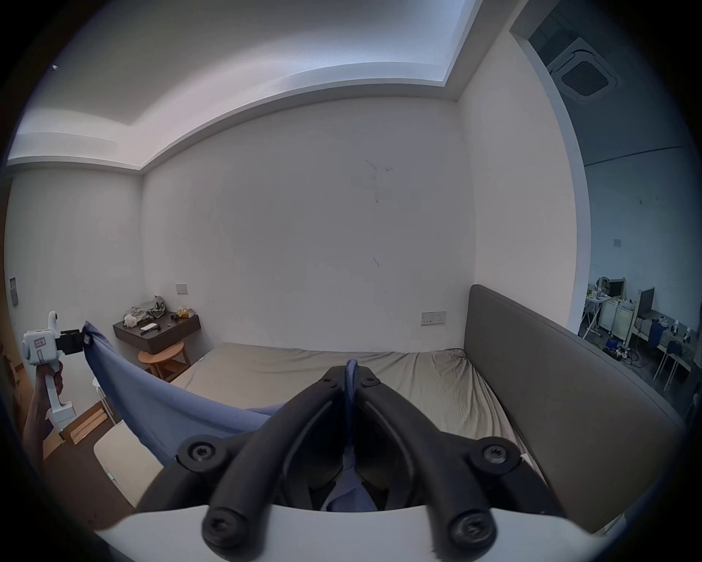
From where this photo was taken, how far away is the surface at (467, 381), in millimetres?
Roughly 1001 millimetres
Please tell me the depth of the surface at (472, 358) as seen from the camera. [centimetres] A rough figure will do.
Roughly 115 centimetres
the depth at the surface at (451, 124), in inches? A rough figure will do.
Roughly 42 inches
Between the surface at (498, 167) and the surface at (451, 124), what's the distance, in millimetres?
Roughly 563 millimetres
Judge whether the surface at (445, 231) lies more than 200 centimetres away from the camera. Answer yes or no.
No
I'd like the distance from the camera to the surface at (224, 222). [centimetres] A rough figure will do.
Roughly 140 centimetres
